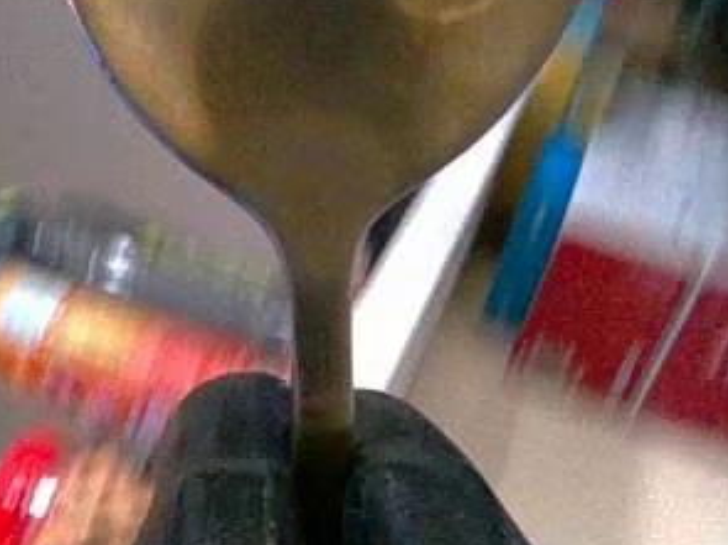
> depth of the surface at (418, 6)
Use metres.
0.090 metres
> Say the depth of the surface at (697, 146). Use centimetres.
92.6 centimetres
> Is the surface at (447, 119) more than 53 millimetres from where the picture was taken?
Yep
